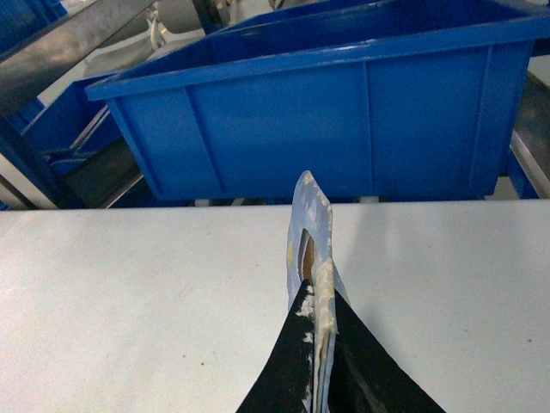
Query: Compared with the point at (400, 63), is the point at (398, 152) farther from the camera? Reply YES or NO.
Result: YES.
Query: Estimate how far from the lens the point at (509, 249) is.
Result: 270 millimetres.
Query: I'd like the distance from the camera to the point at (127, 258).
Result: 372 millimetres.
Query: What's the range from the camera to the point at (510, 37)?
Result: 266 millimetres.
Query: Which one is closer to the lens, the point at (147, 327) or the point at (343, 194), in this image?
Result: The point at (147, 327).
